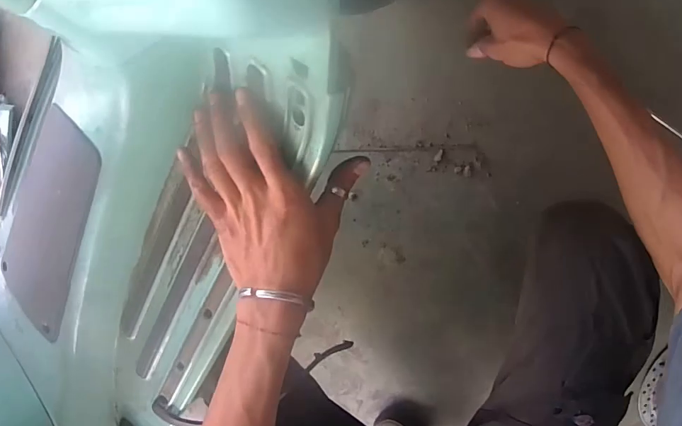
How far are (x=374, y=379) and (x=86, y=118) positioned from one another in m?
0.63

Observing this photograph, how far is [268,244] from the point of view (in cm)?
31.8

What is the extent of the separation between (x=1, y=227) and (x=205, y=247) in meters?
0.40

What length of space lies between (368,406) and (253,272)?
541 mm

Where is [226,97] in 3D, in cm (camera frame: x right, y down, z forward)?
(-8.4, -8.5, 30.7)

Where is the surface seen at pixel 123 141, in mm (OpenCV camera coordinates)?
(-179, -59, 326)

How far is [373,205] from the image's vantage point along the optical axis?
0.70 meters

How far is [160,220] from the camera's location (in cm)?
38.7

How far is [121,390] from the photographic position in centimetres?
43.9

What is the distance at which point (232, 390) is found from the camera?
318mm

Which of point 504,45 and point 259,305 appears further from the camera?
point 504,45

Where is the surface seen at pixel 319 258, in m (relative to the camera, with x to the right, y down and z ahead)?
(-0.017, 0.035, 0.336)

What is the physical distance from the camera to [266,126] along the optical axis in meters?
0.31

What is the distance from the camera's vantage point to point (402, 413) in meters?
0.73

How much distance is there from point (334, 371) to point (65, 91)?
0.64 meters

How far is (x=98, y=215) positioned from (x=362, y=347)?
1.708ft

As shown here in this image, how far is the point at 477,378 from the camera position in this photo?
68.1cm

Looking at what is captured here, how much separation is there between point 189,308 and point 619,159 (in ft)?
1.37

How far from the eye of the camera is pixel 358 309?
2.391 ft
